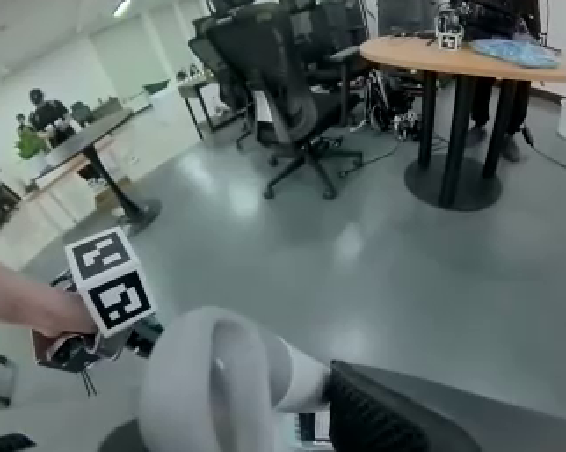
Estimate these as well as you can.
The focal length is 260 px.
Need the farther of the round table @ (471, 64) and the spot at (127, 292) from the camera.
the round table @ (471, 64)
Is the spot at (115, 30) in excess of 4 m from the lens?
yes
